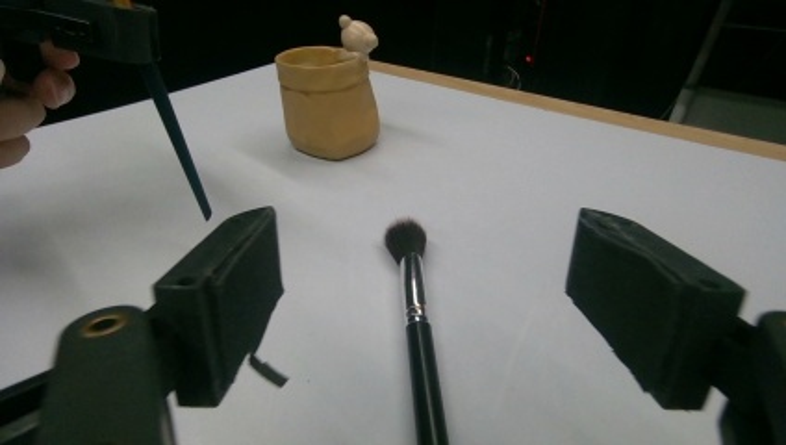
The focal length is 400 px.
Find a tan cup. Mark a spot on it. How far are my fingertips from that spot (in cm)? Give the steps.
Where the fingertips would meet: pixel (424, 245), depth ≈ 11.2 cm
Tan cup: pixel (330, 115), depth ≈ 32.2 cm
Forward = object depth - fingertip depth = 32.2 - 11.2 = 21.0 cm
Right of the fingertips ≈ -5.8 cm
Down from the fingertips ≈ -9.2 cm
Straight-line distance = √(forward² + right² + down²) = √(21.0² + (-5.8)² + (-9.2)²) = 23.6 cm
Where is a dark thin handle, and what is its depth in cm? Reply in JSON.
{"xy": [427, 395], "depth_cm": 15.7}
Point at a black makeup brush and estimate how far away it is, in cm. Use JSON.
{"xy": [405, 236], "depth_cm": 23.0}
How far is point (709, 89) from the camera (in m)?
1.333
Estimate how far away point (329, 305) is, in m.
0.213
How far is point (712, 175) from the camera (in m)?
0.305
